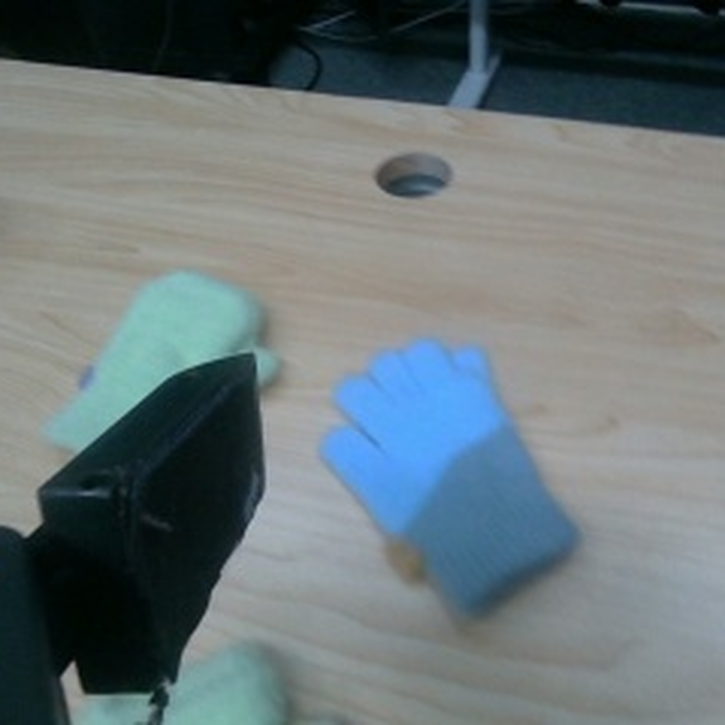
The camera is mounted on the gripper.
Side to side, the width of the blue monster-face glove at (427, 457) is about 3 inches.
